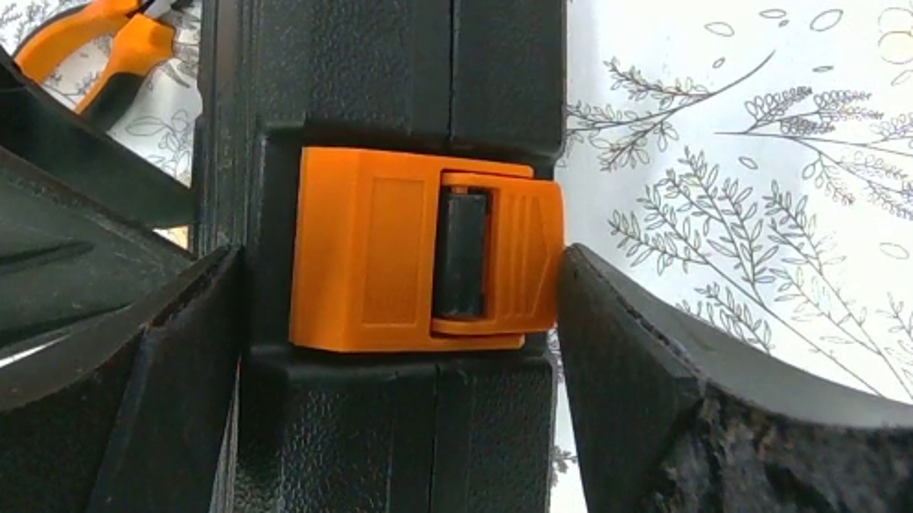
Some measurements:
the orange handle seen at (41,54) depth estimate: 32.0 centimetres.
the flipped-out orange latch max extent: 5.0 centimetres.
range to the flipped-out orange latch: 12.7 centimetres.
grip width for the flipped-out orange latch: 3.4 centimetres.
